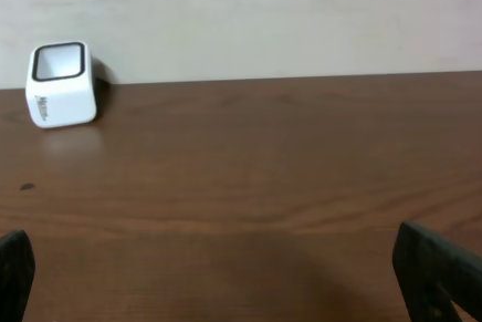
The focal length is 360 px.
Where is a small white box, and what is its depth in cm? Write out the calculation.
Pixel: (59, 83)
Opposite edges: (26, 89), (91, 80)
Span in pixels = sqrt((91 - 26)**2 + (89 - 80)**2) = 66 px
Real span ~ 8.5 cm
Depth = focal length * real span / span in pixels = 360 * 8.5 / 66 = 46.4 cm
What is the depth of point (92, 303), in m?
0.267
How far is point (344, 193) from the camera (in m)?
0.354
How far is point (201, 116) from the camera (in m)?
0.503
